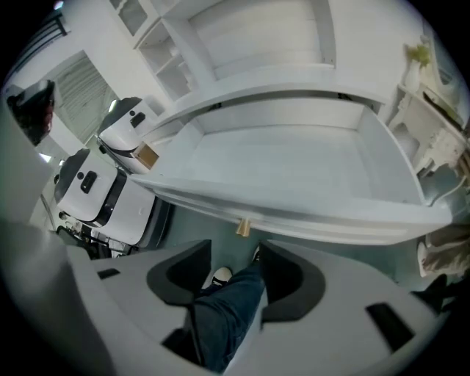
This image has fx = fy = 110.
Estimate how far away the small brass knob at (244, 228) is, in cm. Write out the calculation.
True size ≈ 2.6 cm
Edge pixels: (241, 236), (248, 218)
Apparent size = sqrt((248 - 241)^2 + (236 - 218)^2) = 19 px
Depth = focal length * true size / apparent size = 110 * 2.6 / 19 = 15.1 cm
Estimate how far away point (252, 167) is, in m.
0.262
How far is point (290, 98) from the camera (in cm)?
22.0
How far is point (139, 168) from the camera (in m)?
0.860
